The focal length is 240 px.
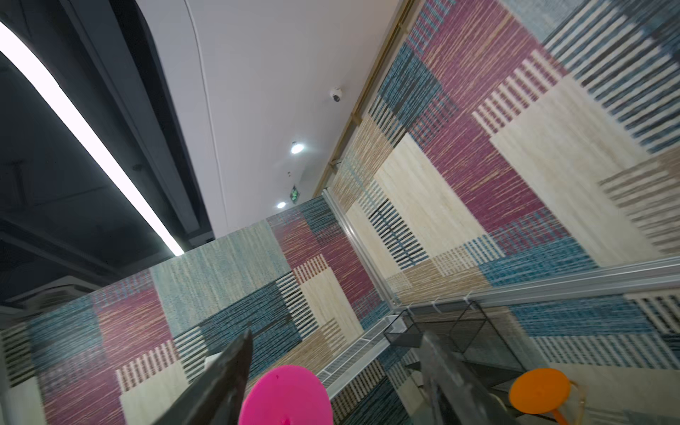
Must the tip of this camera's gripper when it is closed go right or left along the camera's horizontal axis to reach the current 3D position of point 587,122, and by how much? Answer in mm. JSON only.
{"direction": "right", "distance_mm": 387}

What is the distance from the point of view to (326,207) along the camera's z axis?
1058mm

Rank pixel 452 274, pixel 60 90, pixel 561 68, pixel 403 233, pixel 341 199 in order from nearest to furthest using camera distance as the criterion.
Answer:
1. pixel 561 68
2. pixel 452 274
3. pixel 403 233
4. pixel 341 199
5. pixel 60 90

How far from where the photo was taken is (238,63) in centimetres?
157.4

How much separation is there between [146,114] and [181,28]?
1.082 meters

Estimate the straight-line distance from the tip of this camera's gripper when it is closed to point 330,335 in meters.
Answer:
0.841

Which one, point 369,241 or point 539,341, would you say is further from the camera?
point 369,241

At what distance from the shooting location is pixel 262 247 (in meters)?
0.890

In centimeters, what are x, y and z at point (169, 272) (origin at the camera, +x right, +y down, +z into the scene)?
(-52.7, 18.7, 75.6)

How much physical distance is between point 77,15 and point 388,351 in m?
2.268

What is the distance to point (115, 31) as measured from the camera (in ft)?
4.836

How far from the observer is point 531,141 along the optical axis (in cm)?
42.9

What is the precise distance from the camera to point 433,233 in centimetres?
68.4

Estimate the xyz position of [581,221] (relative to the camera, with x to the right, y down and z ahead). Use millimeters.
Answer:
(431, 20, 419)

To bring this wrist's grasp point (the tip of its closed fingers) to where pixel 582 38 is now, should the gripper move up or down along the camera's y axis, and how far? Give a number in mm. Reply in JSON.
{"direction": "up", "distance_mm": 278}

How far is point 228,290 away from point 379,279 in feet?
1.861

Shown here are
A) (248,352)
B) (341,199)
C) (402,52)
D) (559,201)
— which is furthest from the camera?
(341,199)

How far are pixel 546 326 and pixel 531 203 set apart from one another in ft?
0.928

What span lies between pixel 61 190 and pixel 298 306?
122.35 inches

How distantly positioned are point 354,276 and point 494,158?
647 mm

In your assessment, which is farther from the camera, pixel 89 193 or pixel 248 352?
pixel 89 193

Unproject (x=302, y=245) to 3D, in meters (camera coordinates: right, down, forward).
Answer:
(-0.132, 0.134, 0.947)

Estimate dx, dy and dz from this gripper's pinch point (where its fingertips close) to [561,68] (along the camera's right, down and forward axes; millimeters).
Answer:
(346, -254, 271)

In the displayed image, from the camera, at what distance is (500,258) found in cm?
55.9

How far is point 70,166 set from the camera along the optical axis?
7.525 feet

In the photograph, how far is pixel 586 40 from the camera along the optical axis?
13.25 inches

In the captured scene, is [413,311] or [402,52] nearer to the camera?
[402,52]
